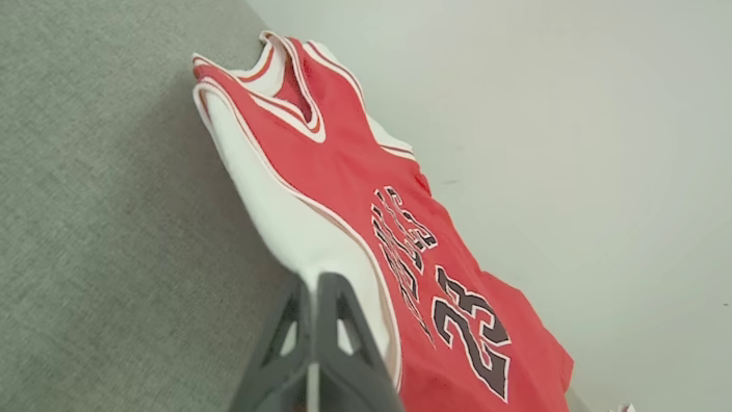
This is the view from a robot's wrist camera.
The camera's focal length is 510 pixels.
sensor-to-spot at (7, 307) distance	0.137m
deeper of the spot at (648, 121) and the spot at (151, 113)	the spot at (648, 121)
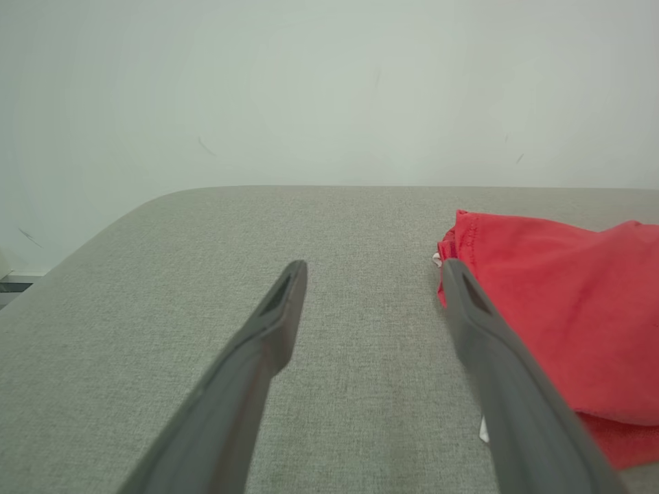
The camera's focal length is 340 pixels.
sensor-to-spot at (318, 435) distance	0.179m
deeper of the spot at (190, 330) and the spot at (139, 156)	the spot at (139, 156)
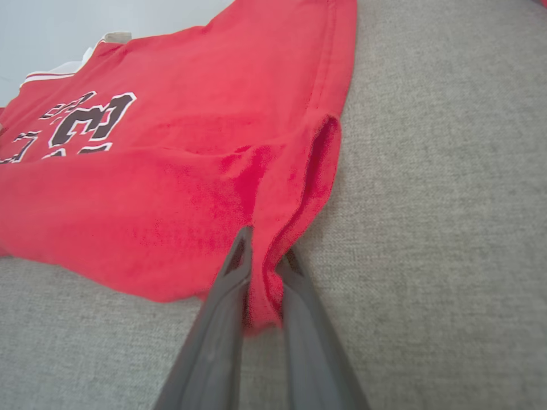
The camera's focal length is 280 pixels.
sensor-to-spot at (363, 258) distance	0.093m
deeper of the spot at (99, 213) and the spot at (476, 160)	the spot at (99, 213)
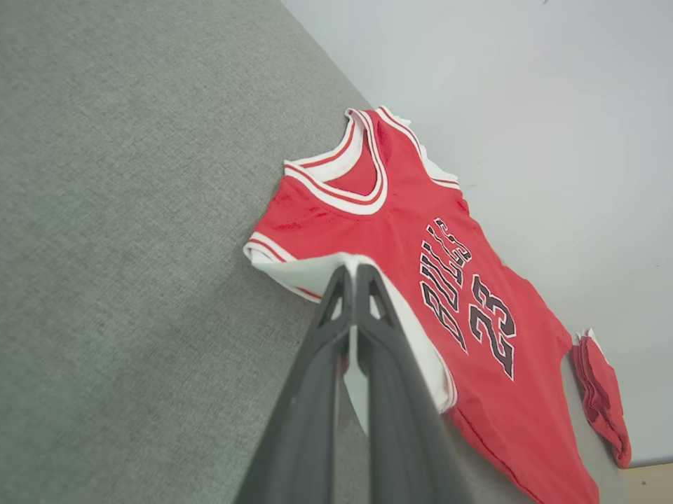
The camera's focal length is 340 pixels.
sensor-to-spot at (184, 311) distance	0.163m
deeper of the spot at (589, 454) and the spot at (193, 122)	the spot at (589, 454)
